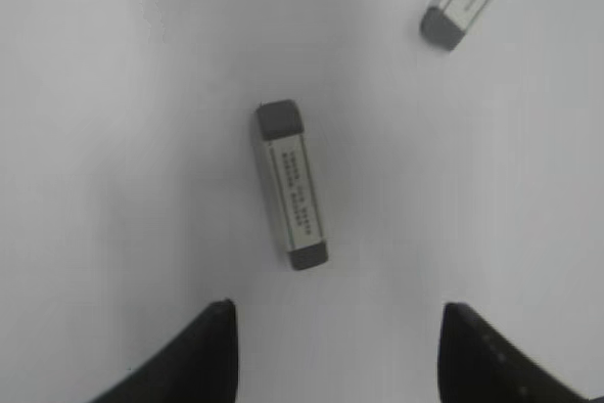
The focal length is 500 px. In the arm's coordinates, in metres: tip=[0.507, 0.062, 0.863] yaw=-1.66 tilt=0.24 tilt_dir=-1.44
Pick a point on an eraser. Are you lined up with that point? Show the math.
Eraser: at (287, 177)
Spot straight below the gripper: (286, 229)
Error right in the image: about 0.000 m
Error up in the image: about 0.021 m
Image right, in the arm's axes = (cos(yaw), sin(yaw)) = (cos(-1.66), sin(-1.66)) = (-0.089, -0.996)
Image up, in the arm's axes = (-sin(yaw), cos(yaw)) = (0.996, -0.089)
Move = error right * image right + error up * image up = 0.000 * (-0.089, -0.996) + 0.021 * (0.996, -0.089) = (0.021, -0.002) m
Goal = tip + move = (0.507, 0.062) + (0.021, -0.002) = (0.528, 0.060) m
Length of the move = sqrt(0.021^2 + (-0.002)^2) = 0.021 m
Lined up (within 0.02 m)? 0.021 >= 0.02, so no
